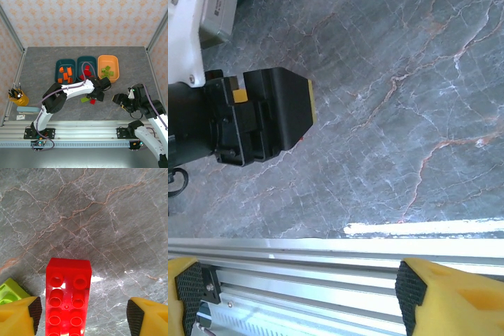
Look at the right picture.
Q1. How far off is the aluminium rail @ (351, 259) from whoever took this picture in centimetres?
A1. Relative to the camera, the aluminium rail @ (351, 259) sits at a depth of 29.6 cm.

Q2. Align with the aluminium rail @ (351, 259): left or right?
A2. To line up with the aluminium rail @ (351, 259), the gripper must shift right.

